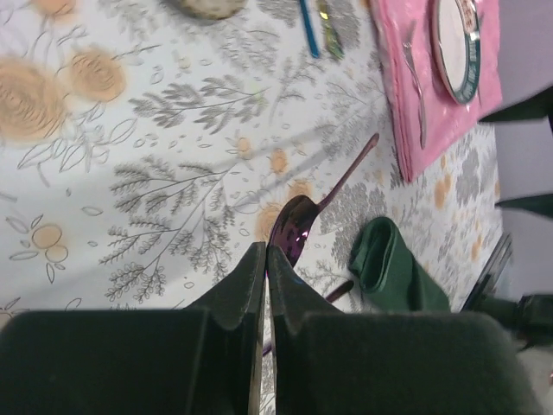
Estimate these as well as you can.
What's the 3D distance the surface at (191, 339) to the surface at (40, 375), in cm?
1.3 cm
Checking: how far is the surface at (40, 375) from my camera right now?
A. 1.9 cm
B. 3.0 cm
B. 3.0 cm
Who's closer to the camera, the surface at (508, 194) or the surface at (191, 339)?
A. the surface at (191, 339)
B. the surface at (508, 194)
A. the surface at (191, 339)
